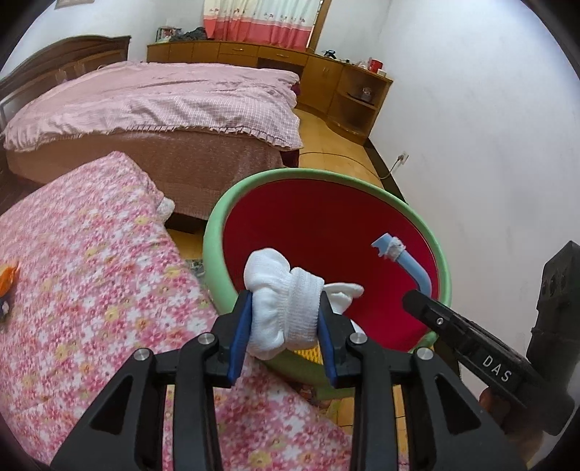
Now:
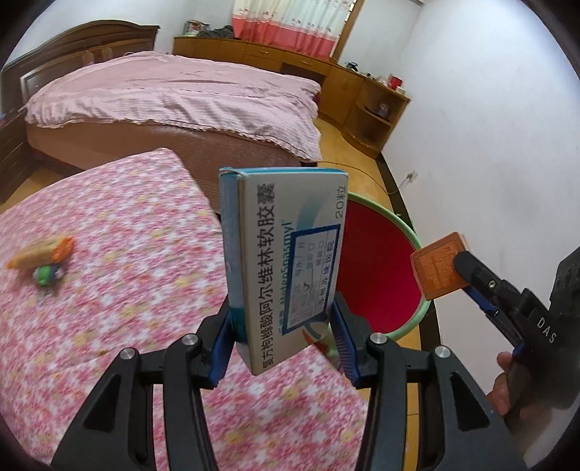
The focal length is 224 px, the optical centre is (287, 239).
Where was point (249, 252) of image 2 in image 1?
moved
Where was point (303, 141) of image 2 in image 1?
[280, 128]
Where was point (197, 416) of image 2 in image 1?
on the gripper
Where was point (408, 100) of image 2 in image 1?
[390, 81]
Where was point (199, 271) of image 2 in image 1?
[131, 298]
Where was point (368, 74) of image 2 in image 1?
[347, 61]
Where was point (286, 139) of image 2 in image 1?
[260, 128]
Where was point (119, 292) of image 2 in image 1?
[53, 328]
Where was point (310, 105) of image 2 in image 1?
[288, 94]
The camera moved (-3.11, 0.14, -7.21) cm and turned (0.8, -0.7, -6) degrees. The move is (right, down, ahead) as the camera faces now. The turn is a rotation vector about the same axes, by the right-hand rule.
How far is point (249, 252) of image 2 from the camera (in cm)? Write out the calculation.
Same point in image 1: it moved, so can't triangulate
Depth by eye ≈ 7.1 cm
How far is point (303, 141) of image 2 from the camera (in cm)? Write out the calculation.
Same point in image 1: (280, 128)
Lens distortion: too large to triangulate
Depth by eye ≈ 68.9 cm
